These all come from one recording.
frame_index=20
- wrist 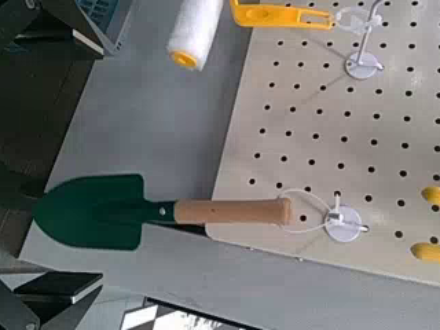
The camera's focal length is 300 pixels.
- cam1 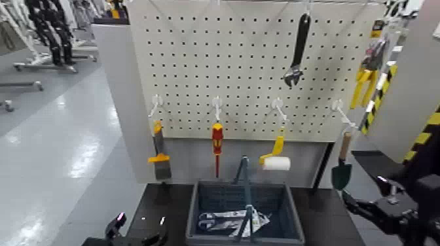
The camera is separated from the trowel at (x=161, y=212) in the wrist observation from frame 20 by 23.5 centimeters.
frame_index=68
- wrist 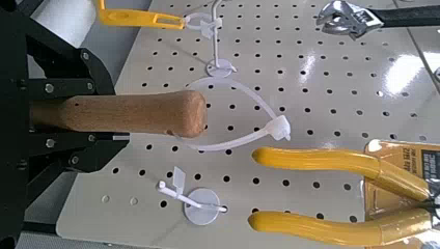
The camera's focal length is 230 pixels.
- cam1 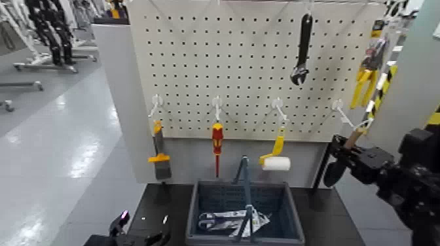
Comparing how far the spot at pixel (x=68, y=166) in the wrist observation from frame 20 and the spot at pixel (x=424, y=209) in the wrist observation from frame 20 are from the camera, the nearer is the spot at pixel (x=424, y=209) in the wrist observation from frame 20.
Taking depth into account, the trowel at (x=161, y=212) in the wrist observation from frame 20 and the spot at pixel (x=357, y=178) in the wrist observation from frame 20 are 18.6 centimeters apart.
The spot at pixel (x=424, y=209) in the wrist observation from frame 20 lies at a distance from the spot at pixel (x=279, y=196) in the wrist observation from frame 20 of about 13.3 centimeters.
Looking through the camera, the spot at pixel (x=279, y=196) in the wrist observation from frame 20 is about 29.8 centimeters away.
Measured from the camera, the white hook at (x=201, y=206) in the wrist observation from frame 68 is 20.5 centimeters away.
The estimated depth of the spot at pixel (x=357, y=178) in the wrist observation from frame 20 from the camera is 28.0 centimeters.
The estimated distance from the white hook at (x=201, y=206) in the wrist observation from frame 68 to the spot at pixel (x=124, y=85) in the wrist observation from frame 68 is 18.8 centimeters.
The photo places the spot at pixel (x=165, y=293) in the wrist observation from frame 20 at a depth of 33.6 centimeters.
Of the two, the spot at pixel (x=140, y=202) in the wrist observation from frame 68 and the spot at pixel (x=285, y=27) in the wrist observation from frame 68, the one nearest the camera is the spot at pixel (x=140, y=202) in the wrist observation from frame 68.
